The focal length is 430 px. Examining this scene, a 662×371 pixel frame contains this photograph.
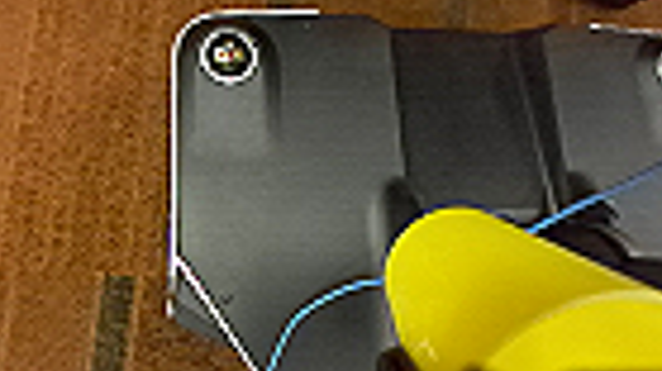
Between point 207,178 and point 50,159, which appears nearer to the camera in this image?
point 207,178

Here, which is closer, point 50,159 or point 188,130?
point 188,130

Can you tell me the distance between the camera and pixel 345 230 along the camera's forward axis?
0.428 m

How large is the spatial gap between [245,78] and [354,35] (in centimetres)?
13.0

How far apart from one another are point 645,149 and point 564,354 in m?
0.542

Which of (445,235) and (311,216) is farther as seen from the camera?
(311,216)

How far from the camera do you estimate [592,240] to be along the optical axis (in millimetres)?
410

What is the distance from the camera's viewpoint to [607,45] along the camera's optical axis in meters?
0.532

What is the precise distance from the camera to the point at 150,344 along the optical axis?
664 mm

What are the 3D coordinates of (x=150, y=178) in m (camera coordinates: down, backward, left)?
(-0.011, -0.674, 0.282)

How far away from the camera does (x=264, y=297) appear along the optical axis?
405mm

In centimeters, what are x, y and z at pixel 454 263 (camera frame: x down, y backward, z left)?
(2.6, -14.2, -4.1)

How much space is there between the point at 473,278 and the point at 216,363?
64.8cm

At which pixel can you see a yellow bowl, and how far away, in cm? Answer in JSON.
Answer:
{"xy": [531, 302], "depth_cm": 10.4}

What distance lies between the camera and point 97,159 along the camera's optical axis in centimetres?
66.2

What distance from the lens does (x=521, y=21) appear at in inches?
32.59

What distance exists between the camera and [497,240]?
0.483ft

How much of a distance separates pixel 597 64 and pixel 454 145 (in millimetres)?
210
